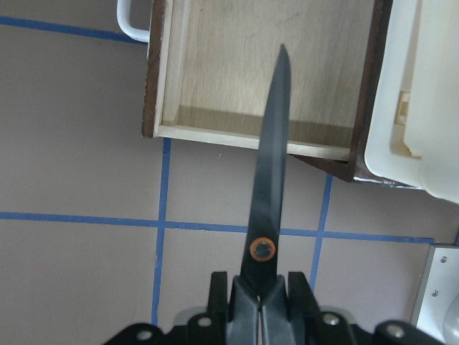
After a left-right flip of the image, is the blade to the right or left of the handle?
left
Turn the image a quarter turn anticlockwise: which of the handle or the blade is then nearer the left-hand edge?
the handle
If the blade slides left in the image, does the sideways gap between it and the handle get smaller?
yes
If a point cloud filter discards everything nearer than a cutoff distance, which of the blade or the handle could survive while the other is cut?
the handle
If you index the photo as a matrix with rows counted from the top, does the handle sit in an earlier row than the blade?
yes
